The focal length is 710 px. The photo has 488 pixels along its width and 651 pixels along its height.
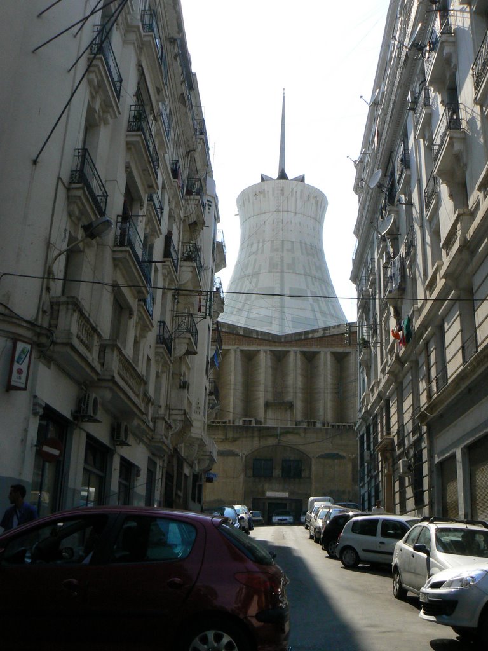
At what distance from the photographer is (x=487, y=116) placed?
17.8 metres

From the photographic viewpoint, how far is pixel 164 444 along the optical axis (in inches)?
959

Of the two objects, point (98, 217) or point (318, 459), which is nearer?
point (98, 217)

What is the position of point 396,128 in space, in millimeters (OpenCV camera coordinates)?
(6730, -8697, 31438)

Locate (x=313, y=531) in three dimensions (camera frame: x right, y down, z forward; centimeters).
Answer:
(286, 847, 2922)

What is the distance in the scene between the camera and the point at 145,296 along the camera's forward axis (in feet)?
66.7

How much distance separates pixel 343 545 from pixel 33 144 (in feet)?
39.9

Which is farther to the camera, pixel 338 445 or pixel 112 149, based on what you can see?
pixel 338 445

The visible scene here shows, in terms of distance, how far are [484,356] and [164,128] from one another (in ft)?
44.2

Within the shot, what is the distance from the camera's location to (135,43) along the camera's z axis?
19750 mm

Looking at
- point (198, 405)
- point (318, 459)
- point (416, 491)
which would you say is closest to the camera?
point (416, 491)

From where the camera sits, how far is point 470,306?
780 inches

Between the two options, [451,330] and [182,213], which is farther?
[182,213]

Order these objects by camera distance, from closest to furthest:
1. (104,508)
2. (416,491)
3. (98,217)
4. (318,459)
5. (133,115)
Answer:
(104,508) < (98,217) < (133,115) < (416,491) < (318,459)

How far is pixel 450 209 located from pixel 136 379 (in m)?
10.5

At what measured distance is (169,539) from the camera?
6445mm

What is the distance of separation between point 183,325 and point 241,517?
32.8ft

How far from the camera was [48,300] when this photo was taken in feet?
44.7

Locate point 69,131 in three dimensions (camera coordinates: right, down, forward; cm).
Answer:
(-368, -410, 1501)

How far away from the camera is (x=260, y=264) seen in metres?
71.1

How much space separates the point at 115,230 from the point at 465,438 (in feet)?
35.2

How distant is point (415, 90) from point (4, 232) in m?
19.9

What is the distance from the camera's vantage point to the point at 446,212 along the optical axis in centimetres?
2169
